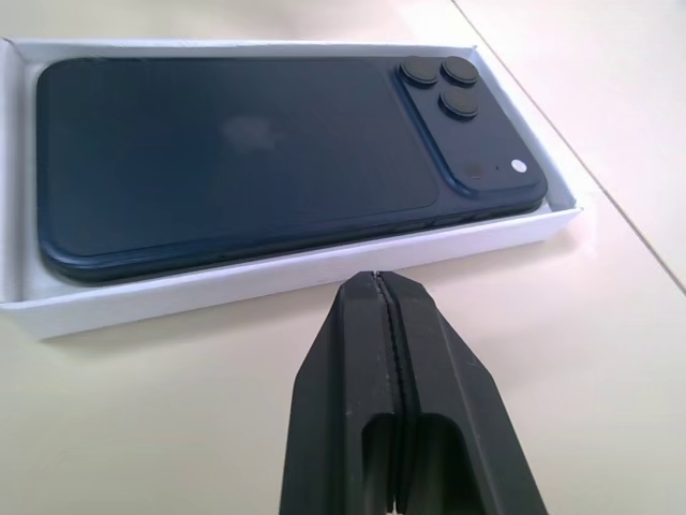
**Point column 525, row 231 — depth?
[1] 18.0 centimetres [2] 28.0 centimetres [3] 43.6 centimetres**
1

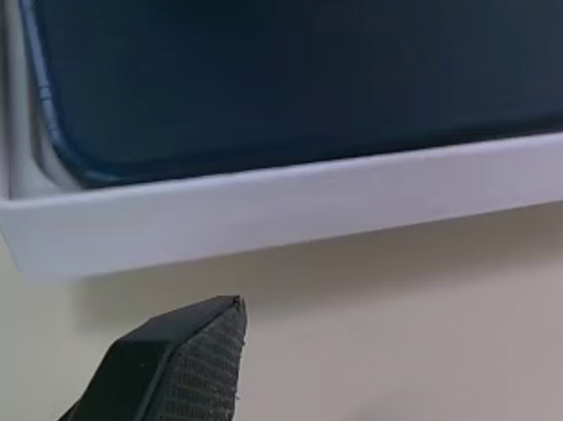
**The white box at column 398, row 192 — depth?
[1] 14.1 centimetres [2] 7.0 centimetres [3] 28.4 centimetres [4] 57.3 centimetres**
1

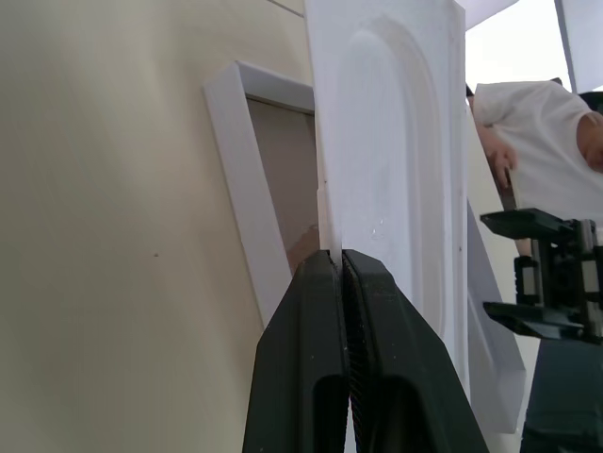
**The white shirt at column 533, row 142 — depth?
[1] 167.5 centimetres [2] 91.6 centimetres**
2

